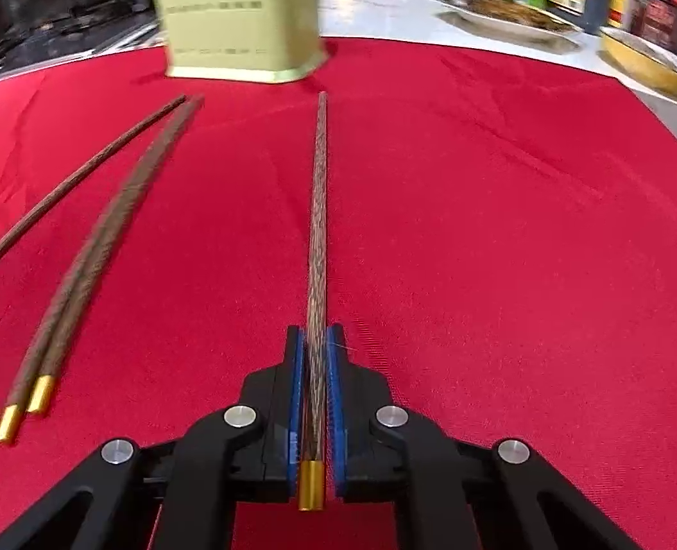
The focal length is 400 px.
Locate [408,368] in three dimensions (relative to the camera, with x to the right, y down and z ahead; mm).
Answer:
(24, 32, 132)

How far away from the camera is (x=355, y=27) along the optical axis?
417 millimetres

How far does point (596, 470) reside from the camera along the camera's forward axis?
0.102m

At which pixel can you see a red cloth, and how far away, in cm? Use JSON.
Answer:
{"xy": [531, 220], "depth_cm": 17.9}

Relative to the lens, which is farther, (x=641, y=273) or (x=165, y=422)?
(x=641, y=273)

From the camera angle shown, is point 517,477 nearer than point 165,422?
Yes

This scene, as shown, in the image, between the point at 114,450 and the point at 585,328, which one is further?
the point at 585,328

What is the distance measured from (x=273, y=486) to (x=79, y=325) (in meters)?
0.122

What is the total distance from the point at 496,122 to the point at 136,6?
2.247 ft

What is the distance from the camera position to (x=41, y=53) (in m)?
0.460

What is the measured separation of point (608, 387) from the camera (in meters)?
0.121

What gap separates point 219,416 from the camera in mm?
76

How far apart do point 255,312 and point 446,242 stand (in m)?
0.087

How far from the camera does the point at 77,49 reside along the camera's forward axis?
1.400 feet

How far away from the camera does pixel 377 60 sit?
0.319 meters

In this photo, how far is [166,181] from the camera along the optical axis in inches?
7.91

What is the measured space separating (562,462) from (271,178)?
0.184m

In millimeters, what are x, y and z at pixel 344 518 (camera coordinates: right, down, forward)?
(3, 71, 99)
